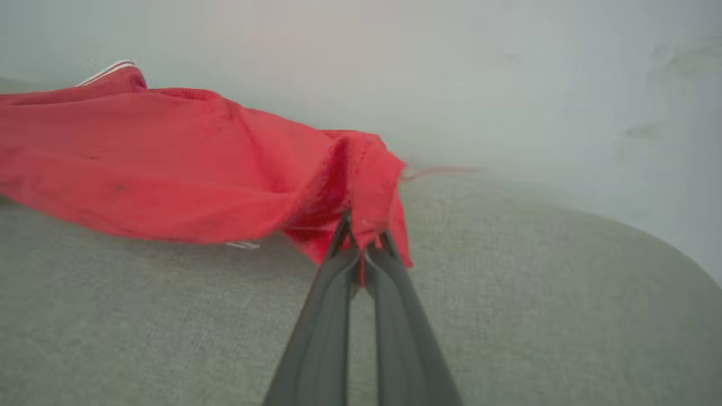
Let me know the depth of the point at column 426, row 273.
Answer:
19.8 cm.
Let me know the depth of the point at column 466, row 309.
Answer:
18.3 cm.
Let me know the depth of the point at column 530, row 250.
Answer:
23.1 cm.
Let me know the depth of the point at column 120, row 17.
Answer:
40.5 cm.
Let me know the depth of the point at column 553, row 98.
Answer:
36.2 cm.
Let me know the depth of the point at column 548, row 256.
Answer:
22.9 cm.
